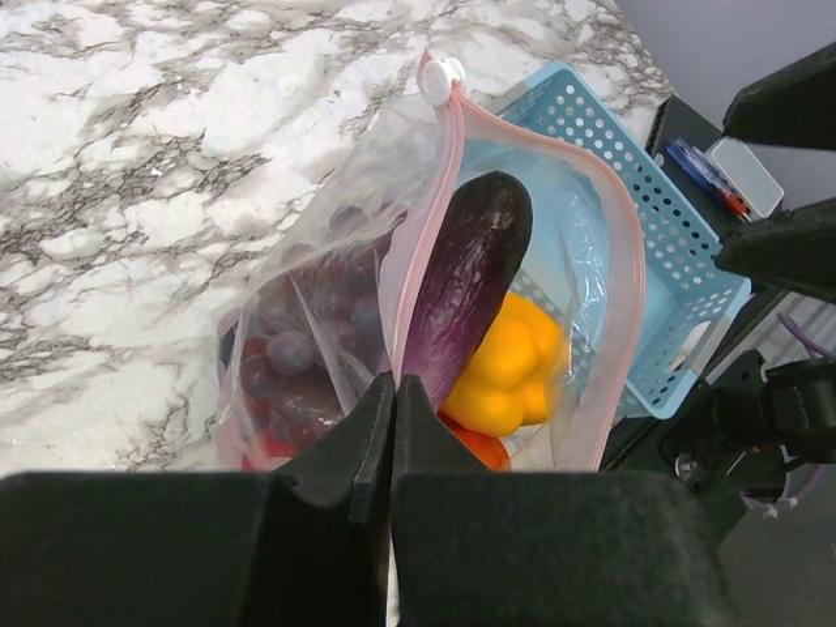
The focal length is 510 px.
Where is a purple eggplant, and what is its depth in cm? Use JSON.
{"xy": [483, 241], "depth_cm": 22.2}
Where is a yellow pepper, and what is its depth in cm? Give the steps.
Pixel: (506, 391)
Edge pixels: (482, 433), (549, 318)
Apparent size = √((549 − 482)² + (433 − 318)²) = 133 px
True size ≈ 6.6 cm
Depth = focal length × true size ÷ apparent size = 510 × 6.6 ÷ 133 = 25.3 cm
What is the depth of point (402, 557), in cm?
3.1
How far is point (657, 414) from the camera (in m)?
0.414
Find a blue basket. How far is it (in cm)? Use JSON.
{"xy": [692, 297], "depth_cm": 54.9}
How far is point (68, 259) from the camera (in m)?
0.368
